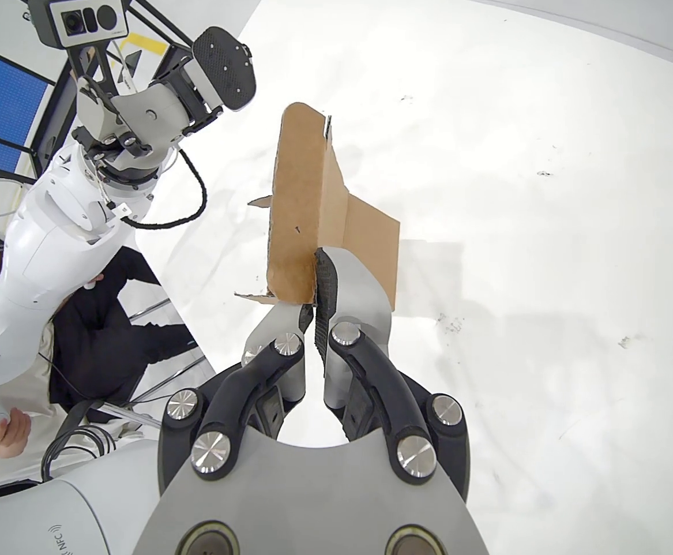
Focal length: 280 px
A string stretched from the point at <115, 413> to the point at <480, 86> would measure 122.9 cm.
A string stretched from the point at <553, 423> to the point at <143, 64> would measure 319.8 cm.
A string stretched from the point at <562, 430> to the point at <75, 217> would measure 53.7 cm.
